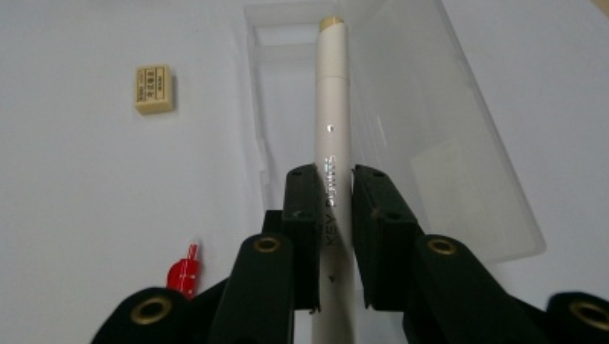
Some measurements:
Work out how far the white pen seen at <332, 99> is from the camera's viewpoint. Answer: It's about 0.093 meters away.
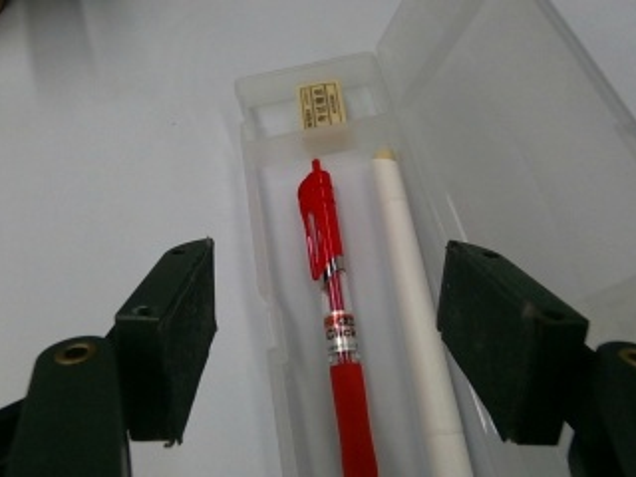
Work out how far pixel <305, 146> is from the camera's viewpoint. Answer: It's about 0.207 meters away.
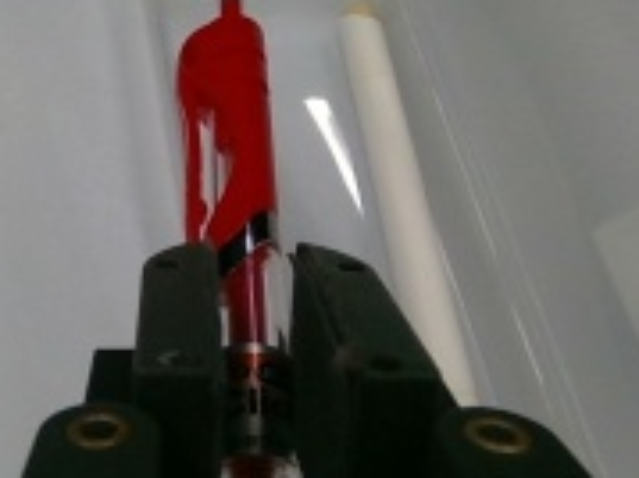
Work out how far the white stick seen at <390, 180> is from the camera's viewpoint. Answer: It's about 0.207 meters away.
